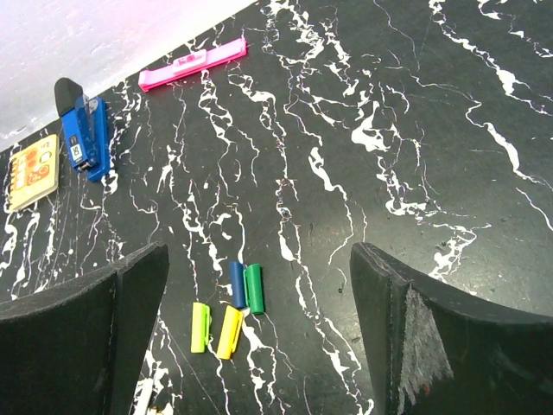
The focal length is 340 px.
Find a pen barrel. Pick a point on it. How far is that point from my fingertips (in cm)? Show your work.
Where the fingertips would meet: at (258, 249), depth ≈ 14.9 cm
Pen barrel: at (252, 276), depth ≈ 29.2 cm
Ahead = object depth - fingertip depth = 29.2 - 14.9 = 14.3 cm
Right of the fingertips ≈ -1.3 cm
Down from the fingertips ≈ 3.9 cm
Straight-line distance = sqrt(ahead^2 + right^2 + down^2) = sqrt(14.3^2 + (-1.3)^2 + 3.9^2) = 14.9 cm
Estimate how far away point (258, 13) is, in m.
0.455
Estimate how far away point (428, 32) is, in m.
0.342
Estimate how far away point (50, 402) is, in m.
0.071
